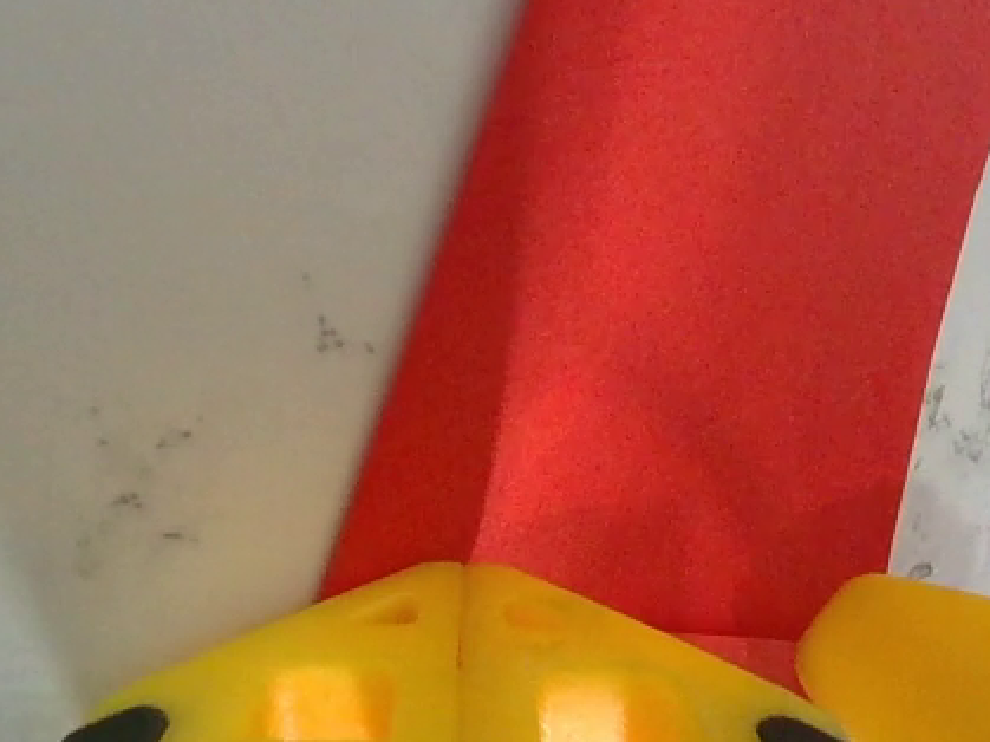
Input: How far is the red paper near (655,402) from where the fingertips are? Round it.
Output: Approximately 0.03 metres.
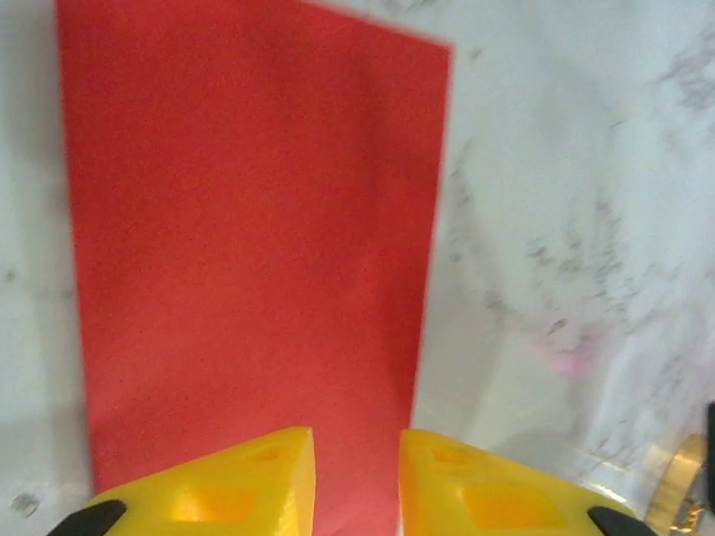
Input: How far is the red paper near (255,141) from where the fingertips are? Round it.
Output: Approximately 0.07 metres.
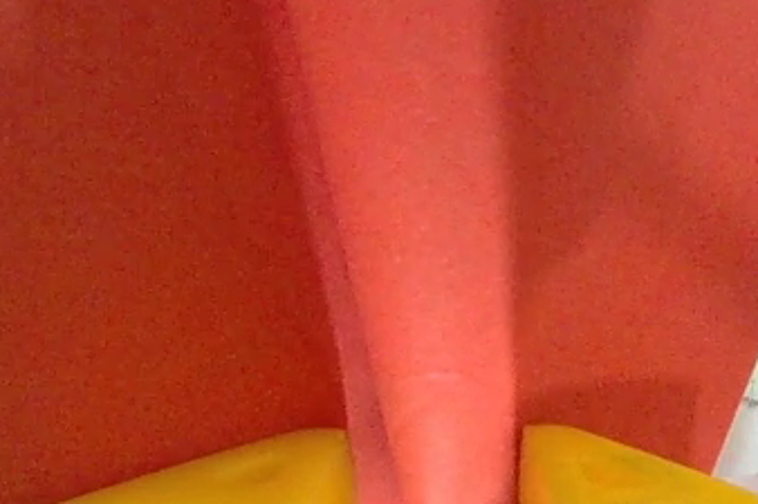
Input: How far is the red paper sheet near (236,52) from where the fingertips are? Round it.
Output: Approximately 0.05 metres.
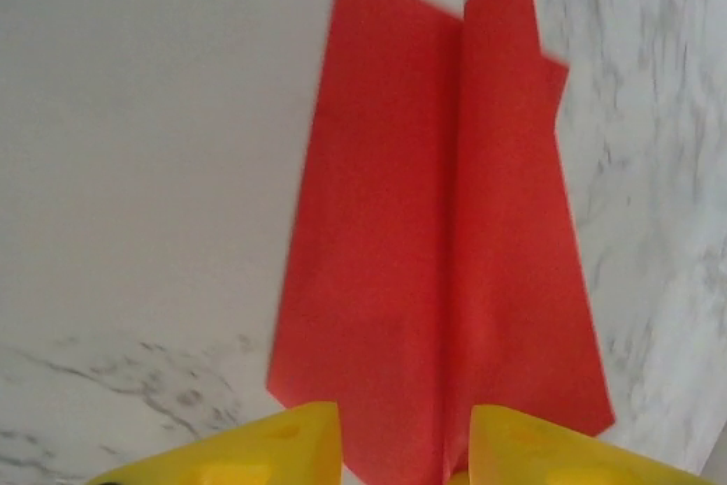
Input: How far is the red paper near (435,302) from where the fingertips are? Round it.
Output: Approximately 0.08 metres.
